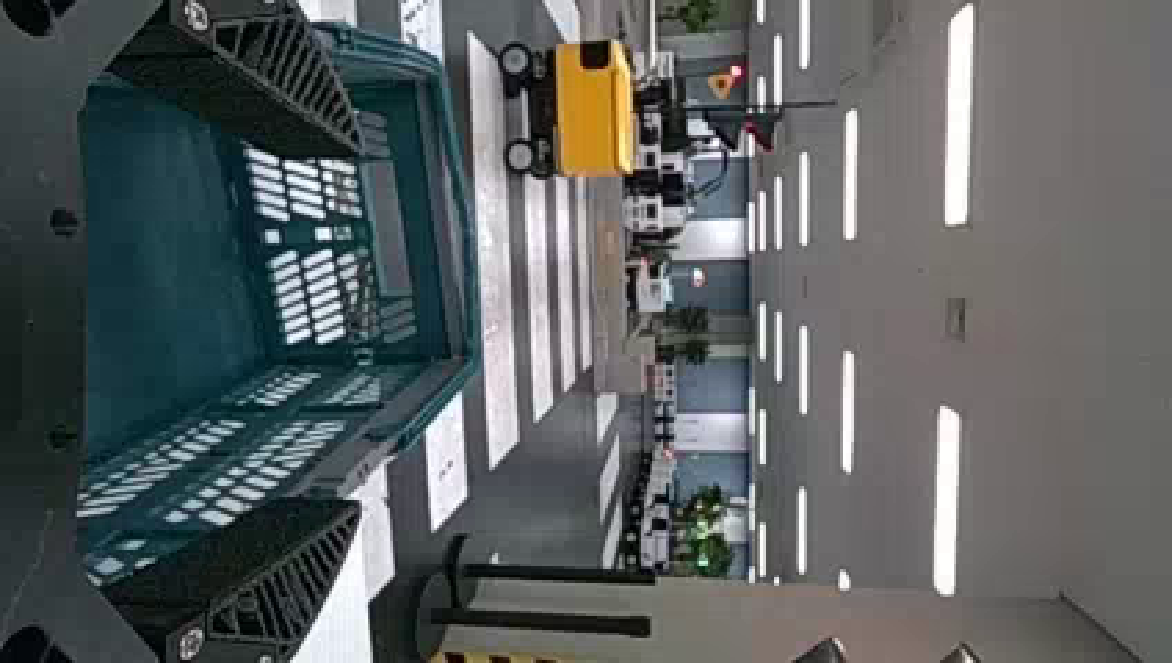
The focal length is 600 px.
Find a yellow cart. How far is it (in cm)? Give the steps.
Position in the image: (570, 75)
Edge pixels: (565, 46), (569, 176)
Span in the image = √((569 − 565)² + (176 − 46)²) = 130 px
Physical span ≈ 70.6 cm
Distance from the camera = focal length × physical span ÷ span in the image = 600 × 70.6 ÷ 130 = 325.8 cm
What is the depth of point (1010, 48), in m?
3.040
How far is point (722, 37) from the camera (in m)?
13.067
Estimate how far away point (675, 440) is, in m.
14.114
